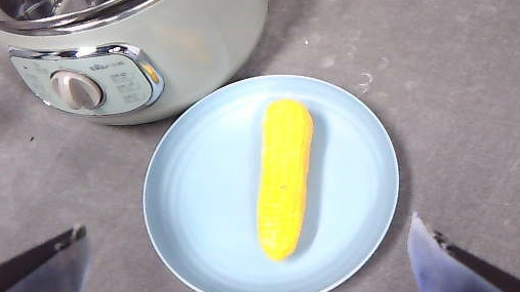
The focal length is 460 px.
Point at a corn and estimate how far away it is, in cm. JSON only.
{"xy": [285, 175], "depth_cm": 34.4}
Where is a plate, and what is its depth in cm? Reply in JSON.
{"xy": [215, 211], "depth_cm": 37.3}
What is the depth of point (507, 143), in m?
0.357
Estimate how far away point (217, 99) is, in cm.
41.2
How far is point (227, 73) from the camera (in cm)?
41.6
